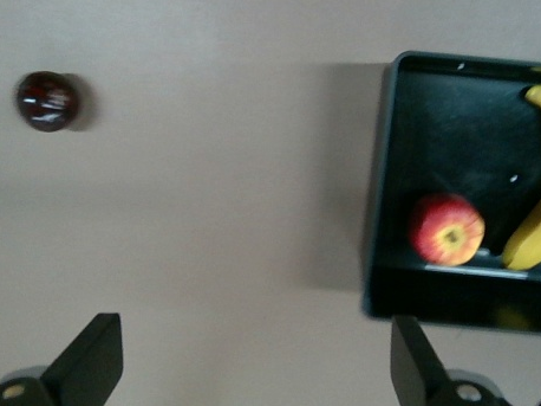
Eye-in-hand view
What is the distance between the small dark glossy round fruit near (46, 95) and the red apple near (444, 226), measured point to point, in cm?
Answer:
It comes to 40.5 cm.
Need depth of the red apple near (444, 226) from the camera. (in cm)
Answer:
Roughly 43.5 cm.
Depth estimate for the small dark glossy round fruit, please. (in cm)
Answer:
Around 44.4 cm.
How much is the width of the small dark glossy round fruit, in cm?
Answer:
Somewhere near 5.9 cm.
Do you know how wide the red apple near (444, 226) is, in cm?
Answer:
6.9 cm wide.
